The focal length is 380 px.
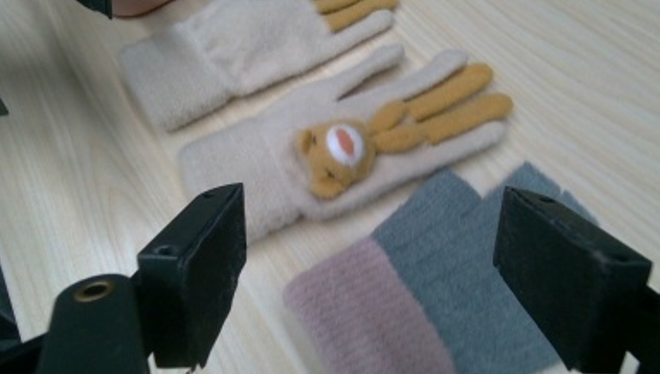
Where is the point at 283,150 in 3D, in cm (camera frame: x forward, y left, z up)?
(21.7, 2.7, 2.1)

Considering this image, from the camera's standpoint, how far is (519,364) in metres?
0.163

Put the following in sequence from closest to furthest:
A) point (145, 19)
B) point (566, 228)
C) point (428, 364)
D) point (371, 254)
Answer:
point (566, 228)
point (428, 364)
point (371, 254)
point (145, 19)

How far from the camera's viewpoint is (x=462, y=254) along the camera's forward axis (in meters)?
0.186

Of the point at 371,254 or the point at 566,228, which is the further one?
the point at 371,254

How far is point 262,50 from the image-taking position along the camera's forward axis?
0.825 feet

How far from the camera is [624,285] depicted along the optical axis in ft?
0.207

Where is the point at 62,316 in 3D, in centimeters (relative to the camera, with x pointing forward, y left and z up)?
(5.7, 4.1, -2.0)

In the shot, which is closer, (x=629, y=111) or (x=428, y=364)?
(x=428, y=364)

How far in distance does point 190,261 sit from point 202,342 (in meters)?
0.017

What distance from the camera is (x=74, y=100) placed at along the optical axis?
0.264 metres

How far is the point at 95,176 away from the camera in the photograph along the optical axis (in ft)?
0.768

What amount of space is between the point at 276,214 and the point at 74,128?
161mm

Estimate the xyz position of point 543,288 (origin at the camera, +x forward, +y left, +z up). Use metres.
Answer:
(0.079, -0.046, -0.022)

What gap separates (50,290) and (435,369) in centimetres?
20.3

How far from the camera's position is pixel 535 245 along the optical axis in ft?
0.270

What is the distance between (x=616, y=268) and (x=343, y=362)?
0.124 meters

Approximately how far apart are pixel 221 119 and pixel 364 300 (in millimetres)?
150

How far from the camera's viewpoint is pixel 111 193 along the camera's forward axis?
228 mm

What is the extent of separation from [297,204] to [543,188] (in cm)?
13.5

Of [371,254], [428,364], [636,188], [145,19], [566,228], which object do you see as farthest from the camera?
[145,19]

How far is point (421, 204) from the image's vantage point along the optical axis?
0.202 meters

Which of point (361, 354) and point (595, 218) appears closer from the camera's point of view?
point (361, 354)
